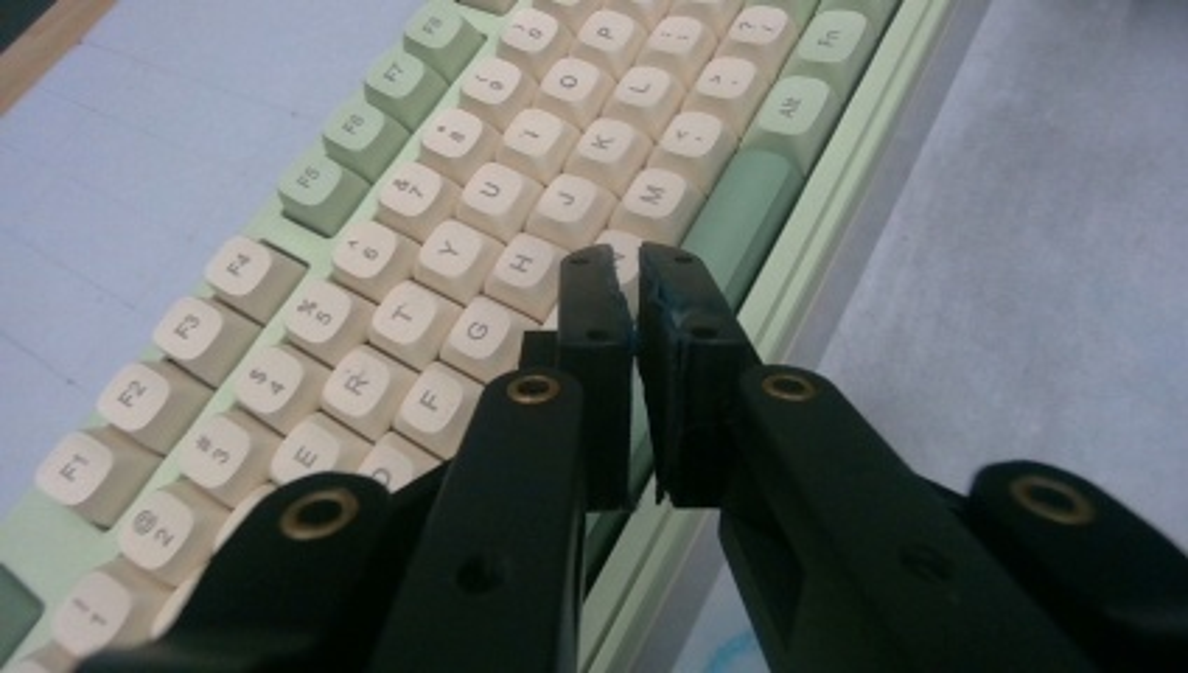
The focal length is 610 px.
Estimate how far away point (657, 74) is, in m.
0.16
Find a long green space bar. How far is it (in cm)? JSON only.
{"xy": [735, 211], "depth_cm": 13.9}
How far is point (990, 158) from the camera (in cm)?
16.0
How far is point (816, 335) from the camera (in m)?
0.15
